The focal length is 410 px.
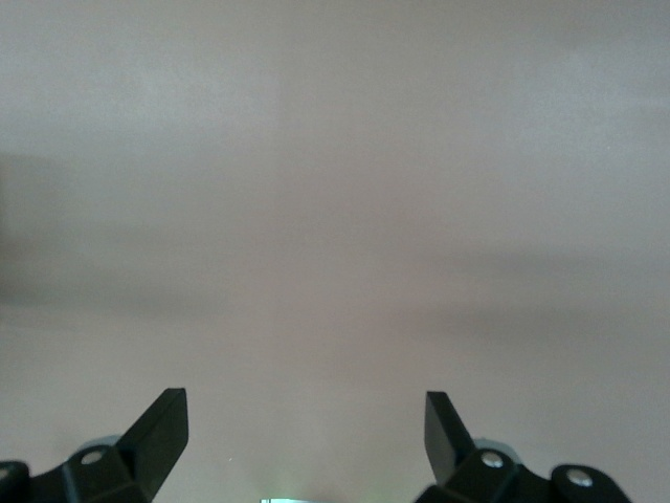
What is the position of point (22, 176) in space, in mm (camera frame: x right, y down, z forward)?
(-431, -105, 548)

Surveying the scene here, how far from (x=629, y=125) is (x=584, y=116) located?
0.059m

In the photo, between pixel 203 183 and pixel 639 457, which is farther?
pixel 639 457

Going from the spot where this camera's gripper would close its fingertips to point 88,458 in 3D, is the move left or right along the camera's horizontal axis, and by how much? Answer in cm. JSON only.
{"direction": "left", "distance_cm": 5.4}

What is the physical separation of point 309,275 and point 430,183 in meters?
0.206

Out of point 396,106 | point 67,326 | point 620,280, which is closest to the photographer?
point 396,106

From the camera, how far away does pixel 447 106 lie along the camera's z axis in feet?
1.675

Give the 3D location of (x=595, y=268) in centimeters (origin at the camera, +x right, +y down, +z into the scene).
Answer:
(35.4, 2.2, 55.3)

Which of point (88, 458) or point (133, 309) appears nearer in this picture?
point (88, 458)

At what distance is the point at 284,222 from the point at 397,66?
9.67 inches

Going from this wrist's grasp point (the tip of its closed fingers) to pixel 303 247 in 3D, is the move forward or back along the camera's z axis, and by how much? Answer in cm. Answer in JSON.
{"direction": "forward", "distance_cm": 39.5}

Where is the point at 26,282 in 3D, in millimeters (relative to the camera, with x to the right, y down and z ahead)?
(-452, 43, 583)

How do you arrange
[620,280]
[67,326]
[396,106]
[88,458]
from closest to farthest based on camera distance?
[88,458] < [396,106] < [620,280] < [67,326]

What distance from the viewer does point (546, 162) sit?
1.715ft

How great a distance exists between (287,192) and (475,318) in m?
0.317

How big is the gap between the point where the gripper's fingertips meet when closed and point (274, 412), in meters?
0.500

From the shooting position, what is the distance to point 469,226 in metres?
0.545

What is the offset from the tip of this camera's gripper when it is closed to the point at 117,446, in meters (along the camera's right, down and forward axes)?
(-0.051, -0.005, -0.051)

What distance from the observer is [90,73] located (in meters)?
0.515

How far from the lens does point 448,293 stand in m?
0.568

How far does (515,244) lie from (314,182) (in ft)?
0.934

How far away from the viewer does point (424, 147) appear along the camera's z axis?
20.59 inches

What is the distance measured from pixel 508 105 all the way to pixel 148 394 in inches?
25.93

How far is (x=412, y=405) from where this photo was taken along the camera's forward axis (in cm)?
61.0

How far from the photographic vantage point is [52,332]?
1.971ft

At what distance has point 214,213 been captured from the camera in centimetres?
55.2
